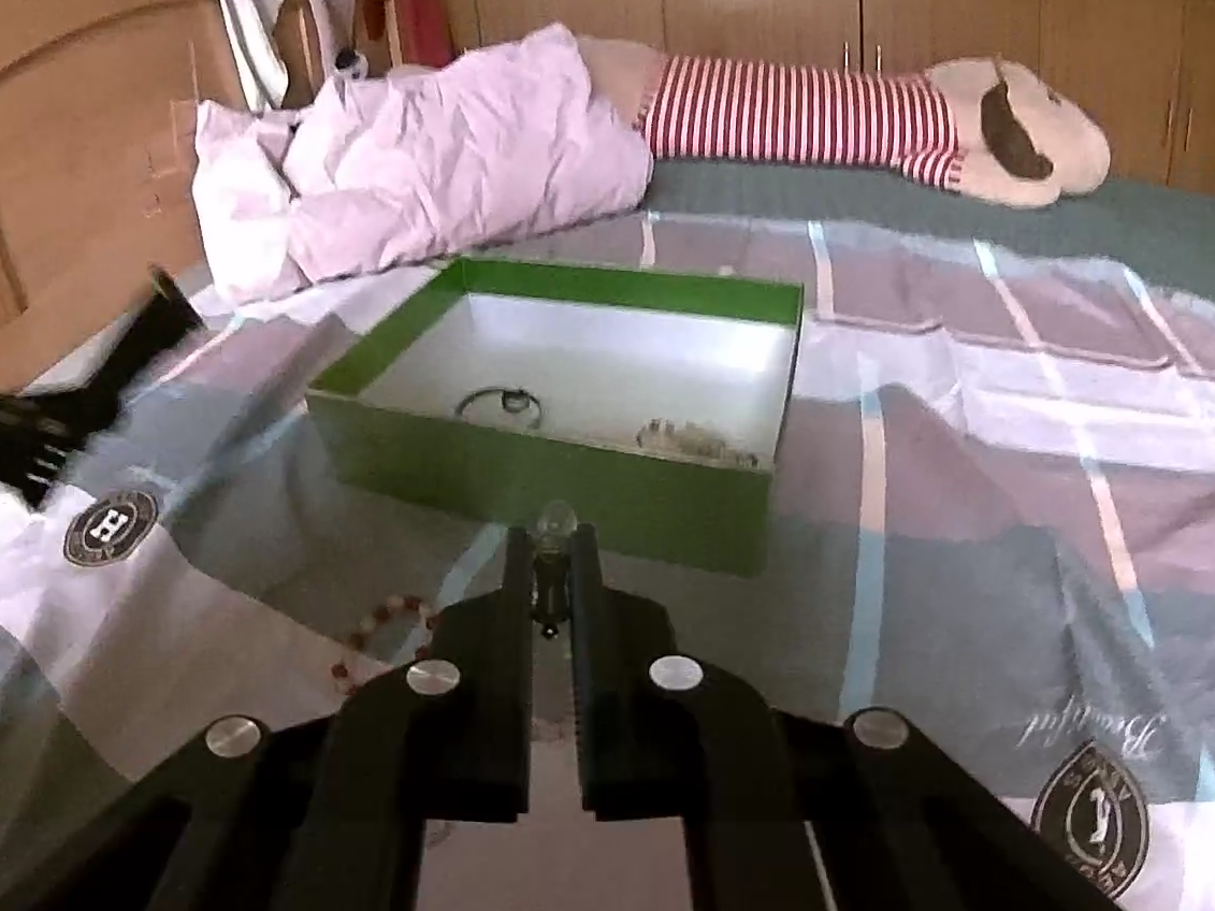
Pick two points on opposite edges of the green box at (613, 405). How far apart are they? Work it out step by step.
True span ≈ 29.5 cm
Opposite edges: (336, 362), (779, 431)
Span in pixels = √((779 - 336)² + (431 - 362)²) = 448 px
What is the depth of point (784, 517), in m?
0.356
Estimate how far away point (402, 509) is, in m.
0.393
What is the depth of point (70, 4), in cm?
47.7
